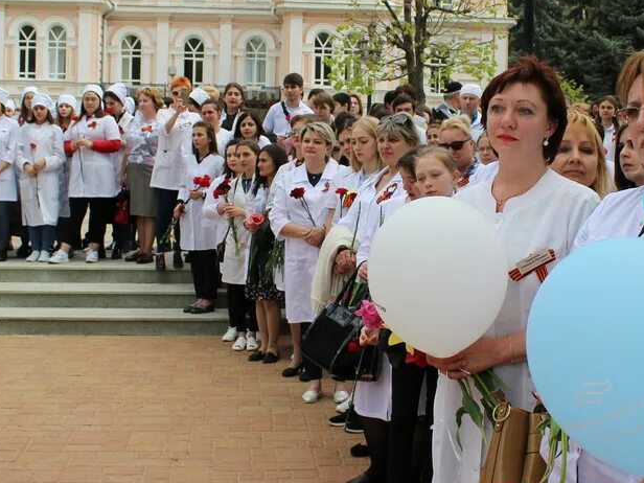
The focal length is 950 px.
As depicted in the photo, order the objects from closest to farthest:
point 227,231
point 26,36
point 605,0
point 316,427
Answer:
point 316,427
point 227,231
point 605,0
point 26,36

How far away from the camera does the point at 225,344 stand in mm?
10351

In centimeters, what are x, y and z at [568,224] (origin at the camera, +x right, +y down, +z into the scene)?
(93, -7, 357)

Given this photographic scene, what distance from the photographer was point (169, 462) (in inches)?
253

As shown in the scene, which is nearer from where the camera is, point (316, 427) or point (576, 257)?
point (576, 257)

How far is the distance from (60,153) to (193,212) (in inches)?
108

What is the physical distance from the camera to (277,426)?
24.0 ft

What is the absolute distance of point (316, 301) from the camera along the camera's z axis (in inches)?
258

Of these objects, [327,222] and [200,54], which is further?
[200,54]

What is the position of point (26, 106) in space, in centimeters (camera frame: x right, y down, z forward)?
(-400, -184, 1279)

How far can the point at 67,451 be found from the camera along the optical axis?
260 inches

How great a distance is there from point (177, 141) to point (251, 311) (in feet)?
8.56

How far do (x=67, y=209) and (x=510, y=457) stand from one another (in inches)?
415

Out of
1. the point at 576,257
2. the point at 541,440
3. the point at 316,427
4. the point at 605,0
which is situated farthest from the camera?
the point at 605,0

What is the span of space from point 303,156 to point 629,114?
5.55 m

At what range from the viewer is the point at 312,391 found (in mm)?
8107

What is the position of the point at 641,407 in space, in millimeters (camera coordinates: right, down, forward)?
(715, 370, 2132)

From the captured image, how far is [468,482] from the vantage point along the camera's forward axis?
3631 mm

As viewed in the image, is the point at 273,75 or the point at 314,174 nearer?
the point at 314,174

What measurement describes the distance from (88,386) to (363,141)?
3390 millimetres

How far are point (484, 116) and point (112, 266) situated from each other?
9.17 meters

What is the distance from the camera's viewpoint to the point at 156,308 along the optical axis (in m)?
11.4

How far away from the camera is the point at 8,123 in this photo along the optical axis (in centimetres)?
1286
